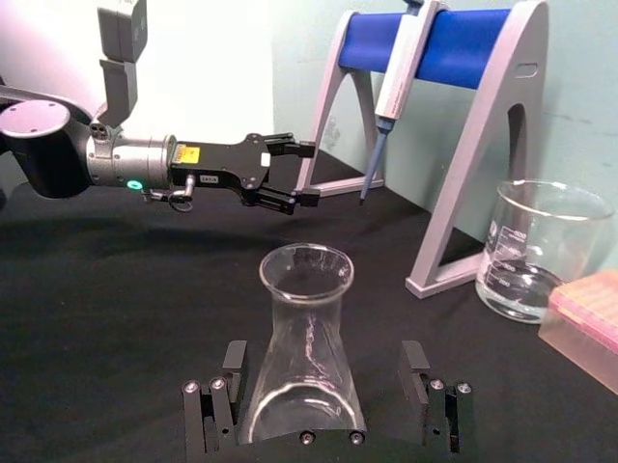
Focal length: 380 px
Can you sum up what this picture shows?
A robot arm with a black gripper reaches over a dark tabletop set with laboratory glassware, a pipette on a stand and a pink-topped box.
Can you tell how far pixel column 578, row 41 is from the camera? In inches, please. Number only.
14.1
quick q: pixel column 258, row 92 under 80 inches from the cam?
yes
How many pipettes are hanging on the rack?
One pipette
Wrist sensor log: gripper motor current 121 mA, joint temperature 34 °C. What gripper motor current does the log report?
The gripper motor current is 121 mA.
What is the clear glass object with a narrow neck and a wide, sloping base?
It is a conical (Erlenmeyer) flask.
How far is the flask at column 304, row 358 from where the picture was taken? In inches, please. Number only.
7.2
